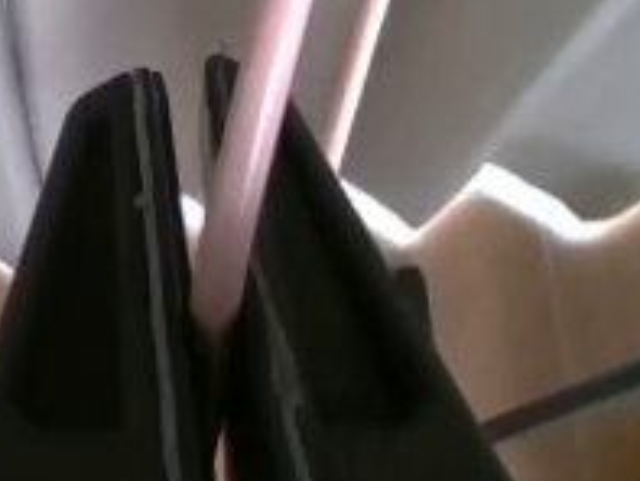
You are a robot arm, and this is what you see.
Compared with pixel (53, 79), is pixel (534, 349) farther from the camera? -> yes
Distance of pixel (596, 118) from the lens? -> 41.5 inches
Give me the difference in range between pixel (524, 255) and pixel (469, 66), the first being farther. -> 16.6 inches
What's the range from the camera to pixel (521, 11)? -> 30.8 inches
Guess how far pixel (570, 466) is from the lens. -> 48.1 inches
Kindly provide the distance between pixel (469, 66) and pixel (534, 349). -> 18.7 inches
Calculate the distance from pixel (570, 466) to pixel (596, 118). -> 15.3 inches
